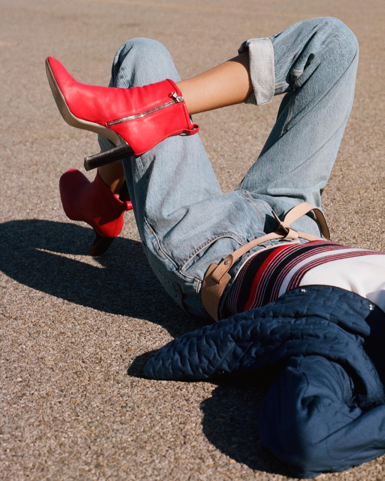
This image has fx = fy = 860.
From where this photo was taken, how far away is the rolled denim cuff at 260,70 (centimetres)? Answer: Roughly 146.1 cm from the viewpoint.
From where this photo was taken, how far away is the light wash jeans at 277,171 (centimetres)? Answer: Roughly 153.4 cm from the viewpoint.
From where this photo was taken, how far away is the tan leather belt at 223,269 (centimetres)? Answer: Roughly 137.8 cm from the viewpoint.
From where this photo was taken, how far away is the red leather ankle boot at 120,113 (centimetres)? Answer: Roughly 140.7 cm from the viewpoint.
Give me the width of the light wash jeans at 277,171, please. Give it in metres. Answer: Around 0.457 m across.
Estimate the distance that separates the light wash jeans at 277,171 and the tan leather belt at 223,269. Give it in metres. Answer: Roughly 0.253 m.
